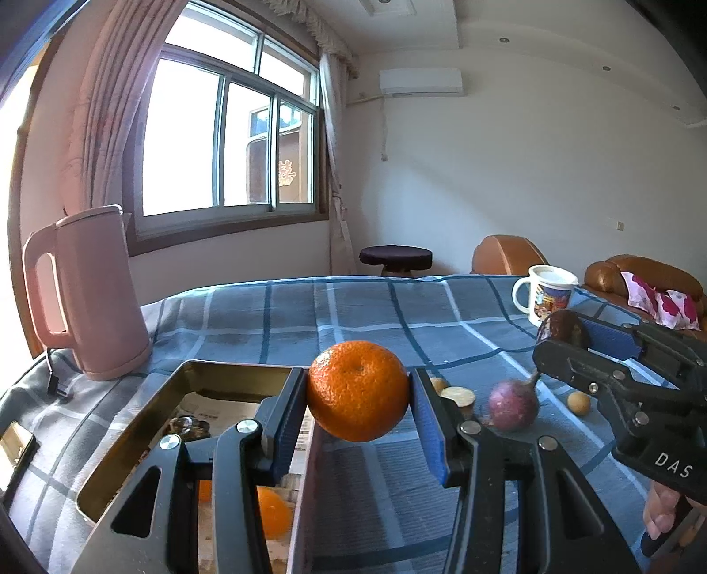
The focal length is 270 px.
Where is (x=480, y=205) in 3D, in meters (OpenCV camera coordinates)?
(1.155, -0.923, 2.224)

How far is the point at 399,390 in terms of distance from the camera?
10.8cm

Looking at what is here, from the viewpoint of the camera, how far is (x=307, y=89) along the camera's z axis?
195.0 cm

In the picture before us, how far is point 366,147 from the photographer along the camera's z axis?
2.409m

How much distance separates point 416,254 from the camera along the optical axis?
84.41 inches

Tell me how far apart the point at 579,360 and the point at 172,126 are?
1584 millimetres

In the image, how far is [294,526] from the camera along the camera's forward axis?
0.097 m

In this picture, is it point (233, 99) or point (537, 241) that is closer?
point (233, 99)

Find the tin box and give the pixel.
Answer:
(132, 437)

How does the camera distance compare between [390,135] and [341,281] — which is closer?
[341,281]

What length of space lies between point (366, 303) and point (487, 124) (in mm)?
2543

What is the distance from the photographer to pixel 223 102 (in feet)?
3.636

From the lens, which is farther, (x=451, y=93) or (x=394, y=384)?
(x=451, y=93)

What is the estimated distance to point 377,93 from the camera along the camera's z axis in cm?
213.1

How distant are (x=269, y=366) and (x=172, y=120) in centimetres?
143.1

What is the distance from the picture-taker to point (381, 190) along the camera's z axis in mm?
2516

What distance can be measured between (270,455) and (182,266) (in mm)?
1318

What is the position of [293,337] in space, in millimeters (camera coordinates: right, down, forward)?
(-89, 47, 378)

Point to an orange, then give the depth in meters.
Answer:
(358, 390), 0.103 meters
